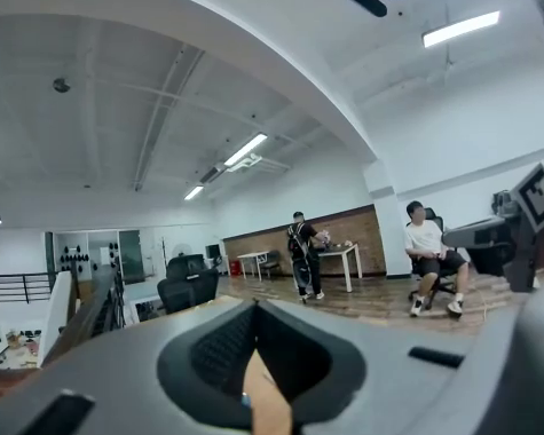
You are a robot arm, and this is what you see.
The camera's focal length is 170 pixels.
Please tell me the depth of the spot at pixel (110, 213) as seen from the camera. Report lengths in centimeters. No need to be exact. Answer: Seen from the camera, the spot at pixel (110, 213) lies at a depth of 403 cm.
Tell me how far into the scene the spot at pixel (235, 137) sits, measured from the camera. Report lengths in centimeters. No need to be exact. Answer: Measured from the camera, the spot at pixel (235, 137) is 355 cm away.
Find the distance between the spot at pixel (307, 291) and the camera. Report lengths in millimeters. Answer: In camera coordinates, the spot at pixel (307, 291) has a depth of 2941 mm.
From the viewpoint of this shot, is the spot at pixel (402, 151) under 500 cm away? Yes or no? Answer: yes
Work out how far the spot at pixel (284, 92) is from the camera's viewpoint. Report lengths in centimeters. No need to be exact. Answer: The spot at pixel (284, 92) is at a depth of 106 cm.
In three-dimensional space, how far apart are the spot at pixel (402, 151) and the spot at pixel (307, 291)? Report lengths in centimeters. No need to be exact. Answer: Taking depth into account, the spot at pixel (402, 151) and the spot at pixel (307, 291) are 301 cm apart.
